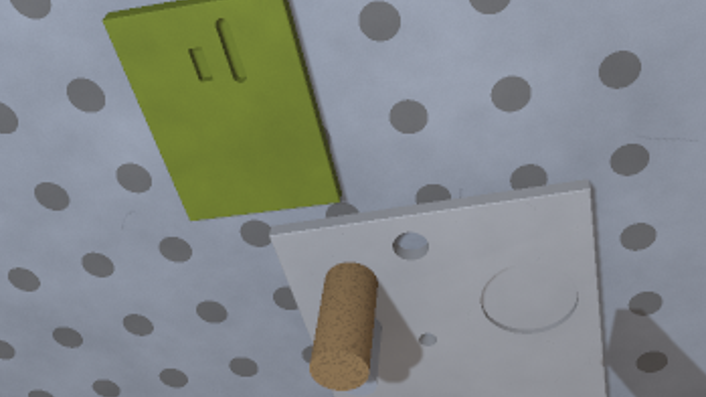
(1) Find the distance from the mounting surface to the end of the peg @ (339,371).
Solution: Approx. 0.06 metres
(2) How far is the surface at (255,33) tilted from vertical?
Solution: Approx. 90°
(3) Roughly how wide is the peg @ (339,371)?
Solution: Approx. 0.03 metres
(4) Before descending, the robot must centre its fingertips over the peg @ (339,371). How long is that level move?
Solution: Approx. 0.17 metres
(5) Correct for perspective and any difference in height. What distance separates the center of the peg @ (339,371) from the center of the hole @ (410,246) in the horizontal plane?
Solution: Approx. 0.04 metres
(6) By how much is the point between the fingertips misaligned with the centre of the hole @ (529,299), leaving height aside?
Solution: Approx. 0.19 metres
